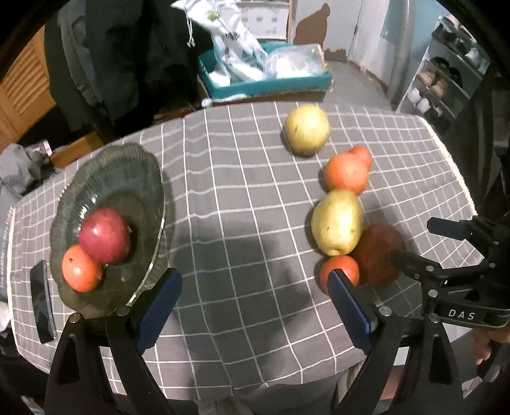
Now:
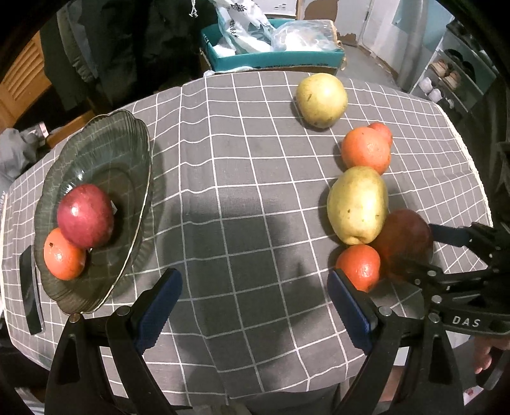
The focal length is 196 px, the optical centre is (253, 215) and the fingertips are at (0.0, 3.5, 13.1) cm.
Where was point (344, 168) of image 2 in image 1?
[327, 190]
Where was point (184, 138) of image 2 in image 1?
[189, 168]
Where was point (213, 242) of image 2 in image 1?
[217, 257]
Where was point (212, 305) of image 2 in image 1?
[217, 308]
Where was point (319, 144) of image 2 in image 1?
[306, 170]
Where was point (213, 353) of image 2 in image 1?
[219, 348]
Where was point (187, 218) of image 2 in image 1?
[196, 238]
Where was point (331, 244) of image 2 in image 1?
[316, 256]
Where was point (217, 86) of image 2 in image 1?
[216, 119]
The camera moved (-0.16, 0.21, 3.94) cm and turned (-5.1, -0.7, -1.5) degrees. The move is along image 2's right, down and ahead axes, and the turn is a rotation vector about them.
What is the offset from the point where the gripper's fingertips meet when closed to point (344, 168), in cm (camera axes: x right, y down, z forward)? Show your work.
Same point in image 1: (327, 190)
Lens distortion: too large to triangulate
Depth by eye ≈ 22.1 cm
Right of the camera ≈ 11.4 cm
Down from the camera ≈ -5.9 cm
Offset = (right, down, depth) - fingertips = (11.4, -5.9, 22.1) - (0.0, 3.5, 13.1) = (11.4, -9.4, 9.0) cm
Would closing now pinch that exact spot? no
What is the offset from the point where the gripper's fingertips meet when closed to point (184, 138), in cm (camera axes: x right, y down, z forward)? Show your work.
Same point in image 1: (189, 168)
Lens distortion: too large to triangulate
Depth by eye ≈ 20.0 cm
Right of the camera ≈ -7.9 cm
Down from the camera ≈ -8.8 cm
Offset = (right, down, depth) - fingertips = (-7.9, -8.8, 20.0) - (0.0, 3.5, 13.1) = (-7.9, -12.3, 6.9) cm
Would closing now pinch that exact spot? no
